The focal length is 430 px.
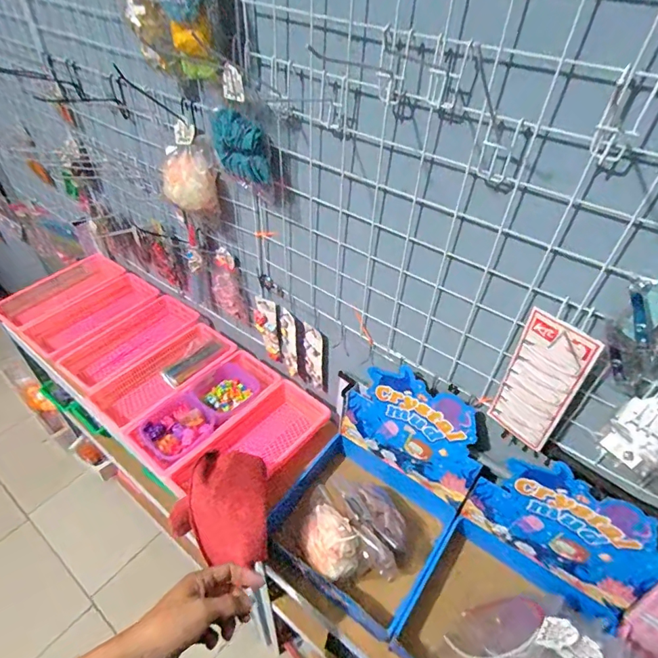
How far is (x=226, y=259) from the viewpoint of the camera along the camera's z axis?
0.867m

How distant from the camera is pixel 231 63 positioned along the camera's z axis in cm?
59.0

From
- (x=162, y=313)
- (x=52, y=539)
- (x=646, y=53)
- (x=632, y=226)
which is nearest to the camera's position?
(x=646, y=53)

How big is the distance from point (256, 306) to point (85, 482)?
1.105m

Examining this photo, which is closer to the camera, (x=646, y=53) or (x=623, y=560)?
(x=646, y=53)

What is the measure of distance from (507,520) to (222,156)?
717 mm

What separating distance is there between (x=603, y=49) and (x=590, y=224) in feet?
0.507

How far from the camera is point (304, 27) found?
519mm

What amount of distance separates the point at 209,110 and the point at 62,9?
37.9cm

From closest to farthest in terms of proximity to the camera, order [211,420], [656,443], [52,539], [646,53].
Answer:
[646,53] → [656,443] → [211,420] → [52,539]

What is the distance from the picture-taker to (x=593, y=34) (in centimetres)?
36.2

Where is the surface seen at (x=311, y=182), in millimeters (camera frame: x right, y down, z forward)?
(-25, -216, 637)

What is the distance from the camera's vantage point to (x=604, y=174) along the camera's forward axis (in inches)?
16.04

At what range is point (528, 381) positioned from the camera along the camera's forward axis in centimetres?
56.4

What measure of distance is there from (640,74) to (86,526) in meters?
1.781

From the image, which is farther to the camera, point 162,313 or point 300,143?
point 162,313

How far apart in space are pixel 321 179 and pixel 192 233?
38.3cm

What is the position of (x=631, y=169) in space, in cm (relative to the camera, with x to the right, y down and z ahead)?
(27.6, -14.5, 39.3)

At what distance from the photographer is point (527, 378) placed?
56.4cm

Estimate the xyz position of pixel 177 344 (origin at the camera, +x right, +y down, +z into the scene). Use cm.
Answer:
(-35.3, 3.7, 100.9)

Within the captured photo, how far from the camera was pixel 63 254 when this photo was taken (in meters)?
1.458

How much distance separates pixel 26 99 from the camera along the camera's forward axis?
1074 mm
